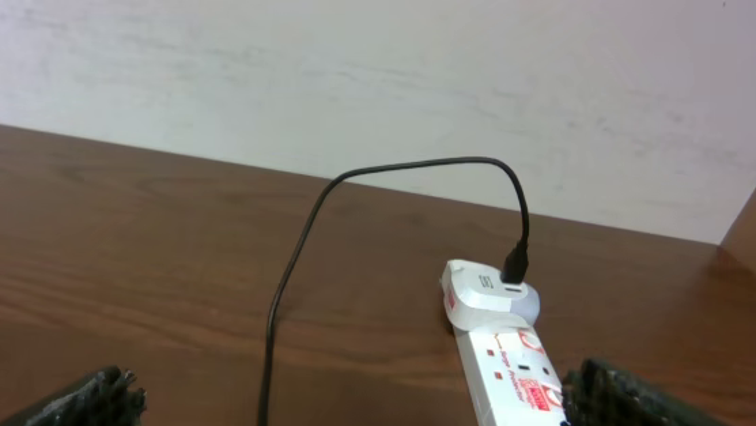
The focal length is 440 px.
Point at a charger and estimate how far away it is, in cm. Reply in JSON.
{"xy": [491, 306], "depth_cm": 33.2}
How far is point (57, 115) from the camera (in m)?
0.598
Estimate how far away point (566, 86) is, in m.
0.555
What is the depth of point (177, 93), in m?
0.576
